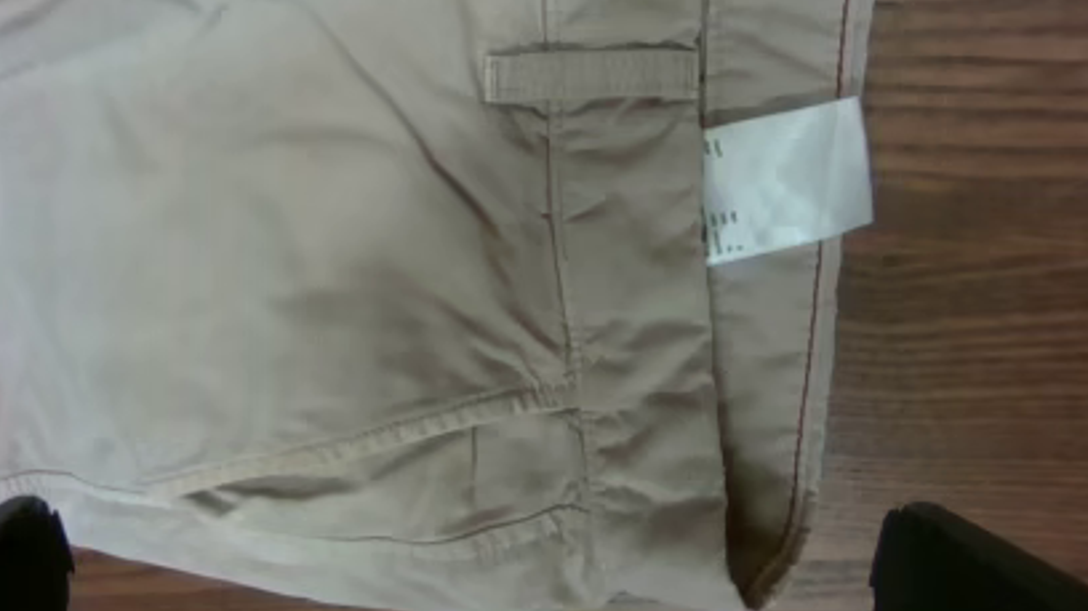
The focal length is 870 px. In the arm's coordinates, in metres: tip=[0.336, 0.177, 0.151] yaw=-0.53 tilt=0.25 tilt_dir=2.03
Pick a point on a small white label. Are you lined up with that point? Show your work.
Small white label: pixel (788, 196)
Where the gripper would land: (589, 194)
Offset right in the picture ≈ 0.053 m
Offset up in the picture ≈ 0.002 m
Picture right, in the arm's axes = (cos(yaw), sin(yaw)) = (cos(-0.53), sin(-0.53)) = (0.863, -0.506)
Picture up, in the arm's axes = (-sin(yaw), cos(yaw)) = (0.506, 0.863)
Move = offset right * picture right + offset up * picture up = 0.053 * (0.863, -0.506) + 0.002 * (0.506, 0.863) = (0.047, -0.025) m
Goal = tip + move = (0.336, 0.177) + (0.047, -0.025) = (0.383, 0.152) m
Length of the move = sqrt(0.047^2 + (-0.025)^2) = 0.053 m
Lined up (within 0.02 m)? 0.053 >= 0.02, so no
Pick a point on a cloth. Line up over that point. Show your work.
Cloth: pixel (185, 70)
Where the gripper would land: (589, 194)
Offset right in the picture ≈ -0.125 m
Offset up in the picture ≈ 0.031 m
Picture right, in the arm's axes = (cos(yaw), sin(yaw)) = (cos(-0.53), sin(-0.53)) = (0.863, -0.506)
Picture up, in the arm's axes = (-sin(yaw), cos(yaw)) = (0.506, 0.863)
Move = offset right * picture right + offset up * picture up = -0.125 * (0.863, -0.506) + 0.031 * (0.506, 0.863) = (-0.092, 0.090) m
Goal = tip + move = (0.336, 0.177) + (-0.092, 0.090) = (0.244, 0.267) m
Length of the move = sqrt((-0.092)^2 + 0.090^2) = 0.129 m
Lined up before the move (within 0.02 m)? 0.129 >= 0.02, so no
